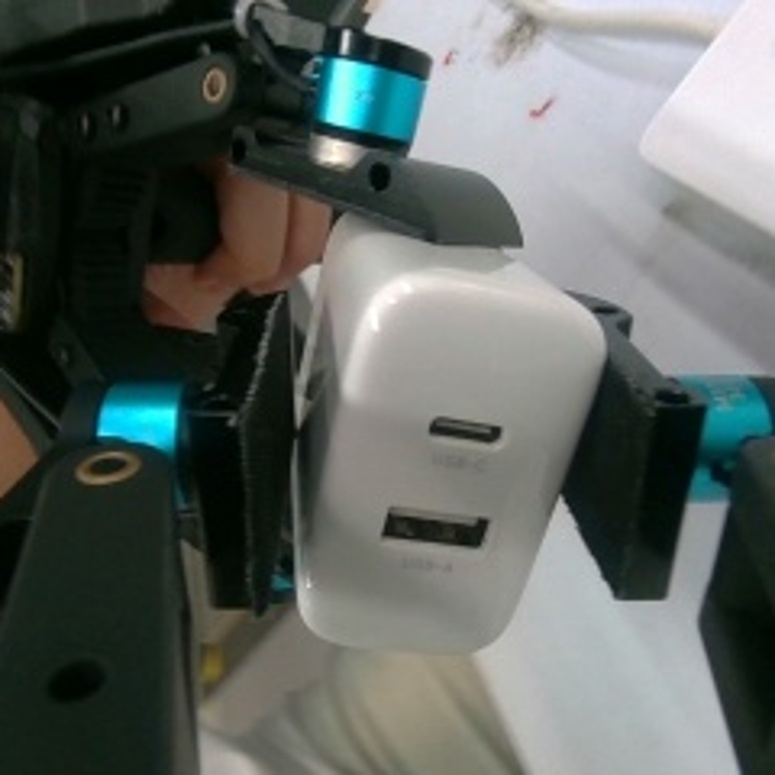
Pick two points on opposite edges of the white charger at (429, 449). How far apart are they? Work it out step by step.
Real span ≈ 3.7 cm
Endpoints: (300, 419), (561, 481)
Span in pixels = √((561 − 300)² + (481 − 419)²) = 268 px
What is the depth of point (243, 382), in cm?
8.8
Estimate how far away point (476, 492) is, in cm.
9.4
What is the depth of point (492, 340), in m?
0.086
